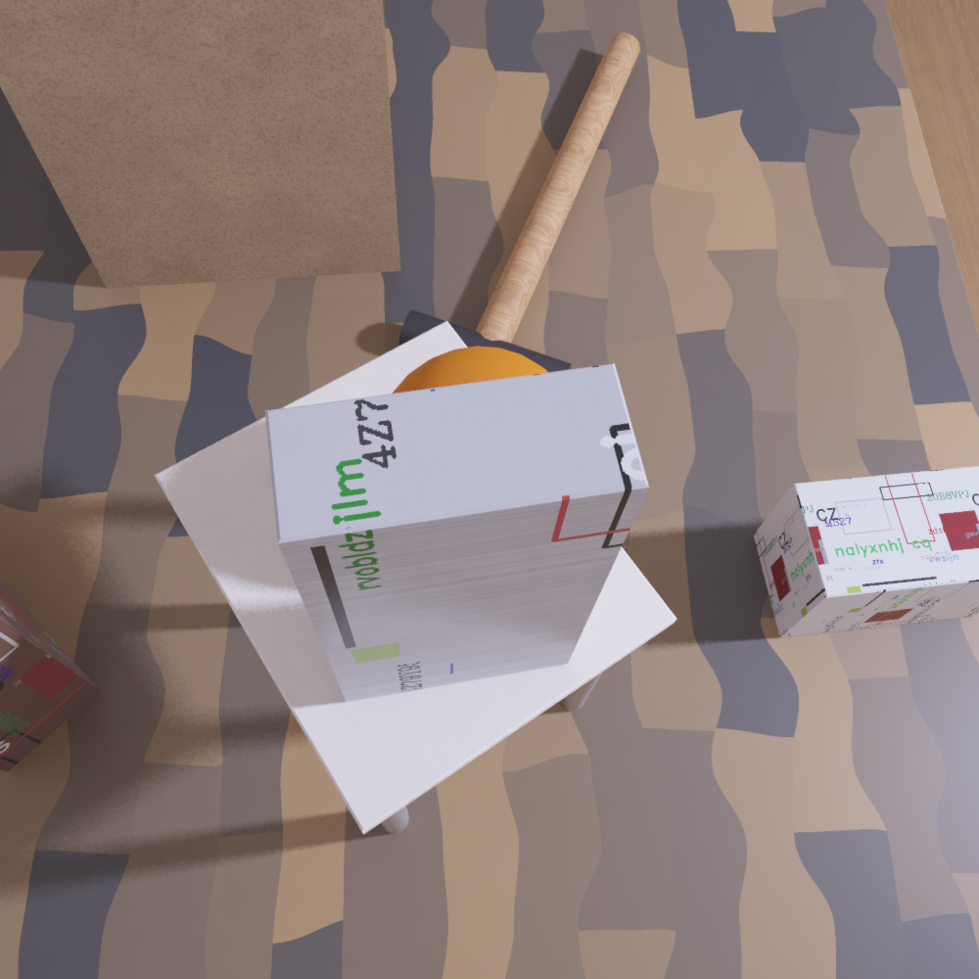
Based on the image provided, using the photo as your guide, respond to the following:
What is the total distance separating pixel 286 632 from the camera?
14.62 inches

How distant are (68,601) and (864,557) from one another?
1.470 ft

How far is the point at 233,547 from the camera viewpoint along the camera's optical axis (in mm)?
385

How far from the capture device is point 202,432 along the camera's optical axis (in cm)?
60.1

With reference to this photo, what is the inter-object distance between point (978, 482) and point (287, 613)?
38.5 cm

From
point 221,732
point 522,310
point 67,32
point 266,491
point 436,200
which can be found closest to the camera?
point 266,491

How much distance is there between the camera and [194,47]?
1.580 feet

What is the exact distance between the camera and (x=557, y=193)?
0.664 metres

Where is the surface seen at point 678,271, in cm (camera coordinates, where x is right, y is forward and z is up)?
(13.4, 67.1, 15.4)

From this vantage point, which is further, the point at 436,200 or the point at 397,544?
the point at 436,200

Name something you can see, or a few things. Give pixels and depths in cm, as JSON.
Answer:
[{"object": "hammer", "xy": [545, 215], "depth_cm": 65.5}]

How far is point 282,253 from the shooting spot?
2.069ft

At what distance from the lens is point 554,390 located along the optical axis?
0.232m

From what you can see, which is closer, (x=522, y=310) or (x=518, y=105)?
(x=522, y=310)

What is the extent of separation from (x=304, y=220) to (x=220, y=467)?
0.261 metres

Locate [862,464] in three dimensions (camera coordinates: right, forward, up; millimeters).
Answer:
(241, 612, 16)

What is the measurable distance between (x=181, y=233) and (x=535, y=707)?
405 mm

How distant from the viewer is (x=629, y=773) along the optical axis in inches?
20.60
